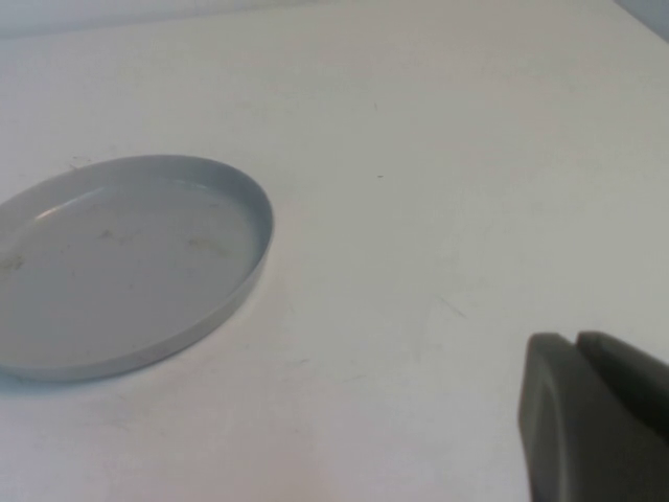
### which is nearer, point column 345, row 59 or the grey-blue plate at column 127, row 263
The grey-blue plate at column 127, row 263

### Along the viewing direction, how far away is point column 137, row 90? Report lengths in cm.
55.8 cm

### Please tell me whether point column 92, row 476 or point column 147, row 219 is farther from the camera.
Point column 147, row 219

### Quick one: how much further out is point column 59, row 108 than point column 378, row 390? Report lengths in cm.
24.3 cm

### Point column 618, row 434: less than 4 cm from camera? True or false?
False

